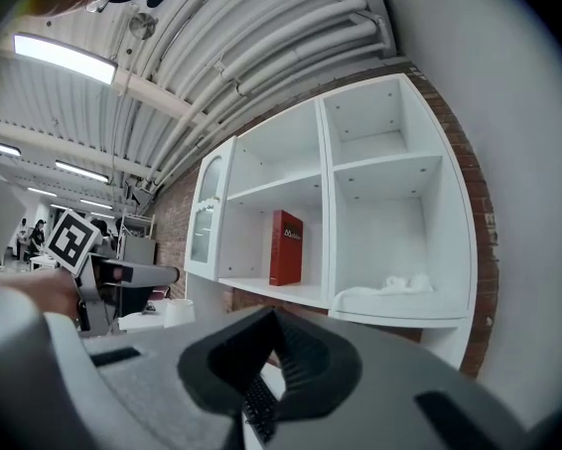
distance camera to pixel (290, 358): 7.5 cm
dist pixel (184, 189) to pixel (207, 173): 134.5 cm
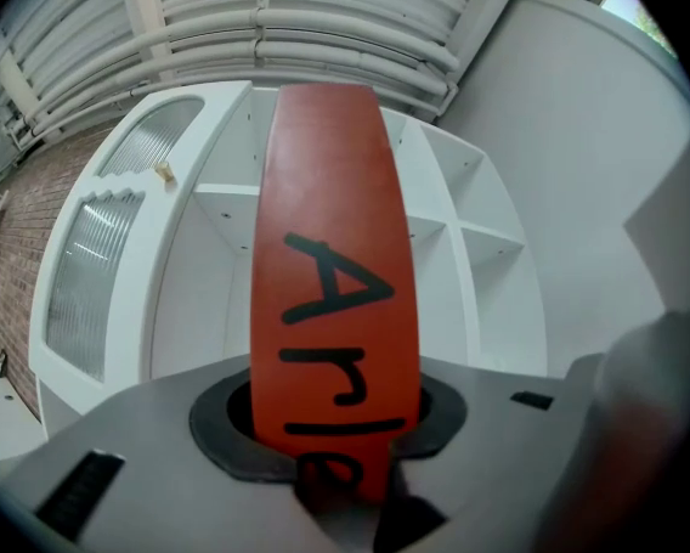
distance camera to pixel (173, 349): 16.4 cm
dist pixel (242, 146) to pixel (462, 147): 58.5 cm
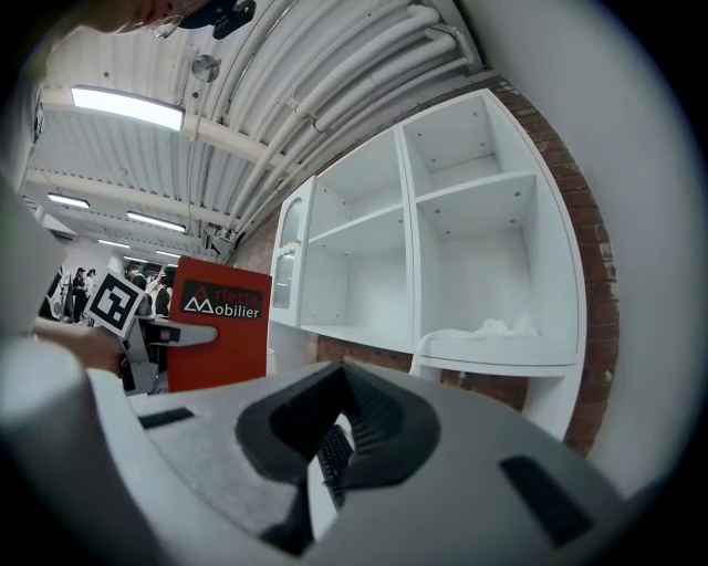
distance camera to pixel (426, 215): 37.5 cm
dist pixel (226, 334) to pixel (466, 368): 40.2 cm
